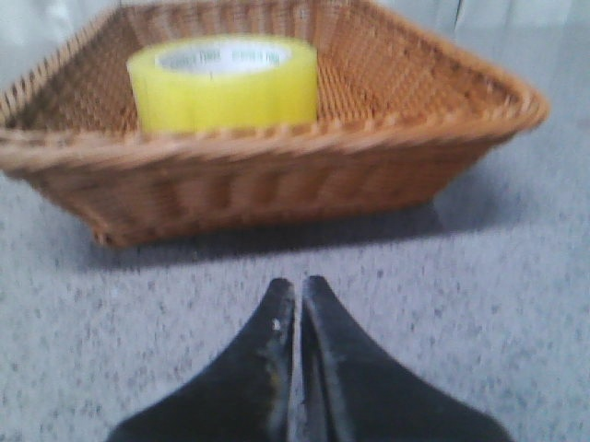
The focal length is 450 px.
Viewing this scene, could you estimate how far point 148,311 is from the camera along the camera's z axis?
180 millimetres

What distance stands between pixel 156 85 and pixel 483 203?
18.0 cm

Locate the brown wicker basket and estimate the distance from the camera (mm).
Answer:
(277, 176), 182 mm

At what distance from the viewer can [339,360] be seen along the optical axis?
7.4 cm

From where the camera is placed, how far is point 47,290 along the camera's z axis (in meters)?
0.191

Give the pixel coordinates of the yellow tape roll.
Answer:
[223, 82]

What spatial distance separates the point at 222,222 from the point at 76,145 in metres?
0.075

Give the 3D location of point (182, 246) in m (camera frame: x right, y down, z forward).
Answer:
(-0.054, 0.021, 0.214)

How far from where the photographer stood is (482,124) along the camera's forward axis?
17.5 centimetres

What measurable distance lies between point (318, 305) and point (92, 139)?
0.110 m

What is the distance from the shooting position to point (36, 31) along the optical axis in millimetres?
533

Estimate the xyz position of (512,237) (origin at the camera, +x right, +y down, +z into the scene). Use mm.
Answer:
(103, 16, 219)

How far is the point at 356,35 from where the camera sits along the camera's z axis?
1.276 ft

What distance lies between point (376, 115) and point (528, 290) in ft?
0.541

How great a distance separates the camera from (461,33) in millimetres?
573

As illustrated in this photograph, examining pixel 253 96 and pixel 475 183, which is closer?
pixel 253 96

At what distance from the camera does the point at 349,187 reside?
0.200 meters

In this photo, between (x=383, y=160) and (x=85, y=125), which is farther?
(x=85, y=125)

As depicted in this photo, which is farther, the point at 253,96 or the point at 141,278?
the point at 253,96
